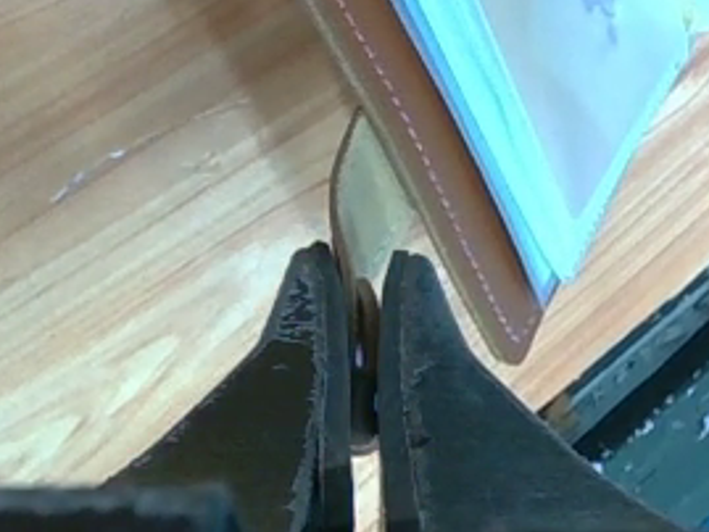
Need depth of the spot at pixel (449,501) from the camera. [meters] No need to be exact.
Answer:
0.08
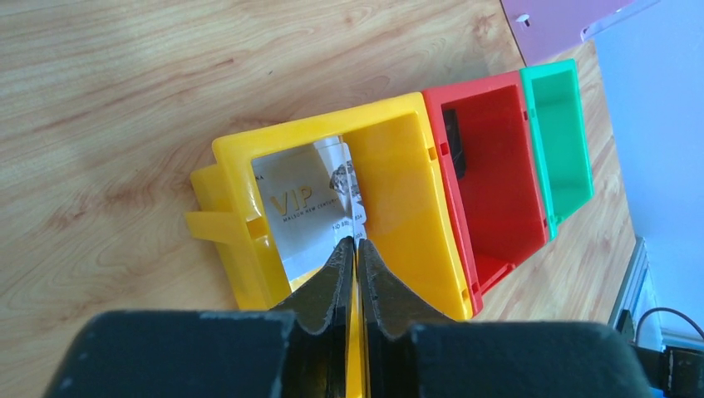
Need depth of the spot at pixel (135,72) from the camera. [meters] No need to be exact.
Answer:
0.18
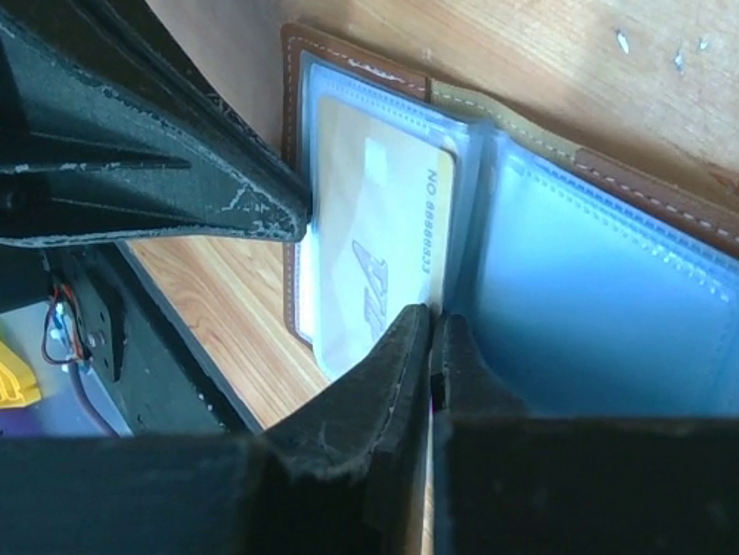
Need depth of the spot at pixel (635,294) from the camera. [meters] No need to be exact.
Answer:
0.10
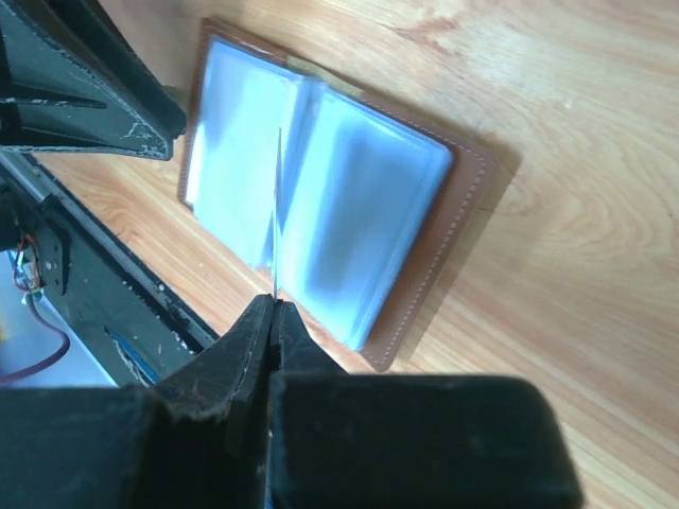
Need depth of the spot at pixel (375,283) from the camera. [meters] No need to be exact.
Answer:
0.18
